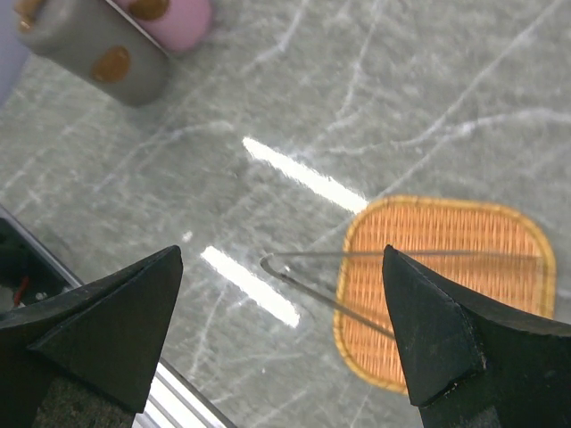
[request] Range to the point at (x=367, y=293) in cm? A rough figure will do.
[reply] 38 centimeters.
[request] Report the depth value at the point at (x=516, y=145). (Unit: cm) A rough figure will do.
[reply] 37 centimeters.
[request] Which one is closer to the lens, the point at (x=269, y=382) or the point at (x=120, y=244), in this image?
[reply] The point at (x=269, y=382).
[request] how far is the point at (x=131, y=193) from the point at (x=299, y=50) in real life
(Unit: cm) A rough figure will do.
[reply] 32 centimeters.
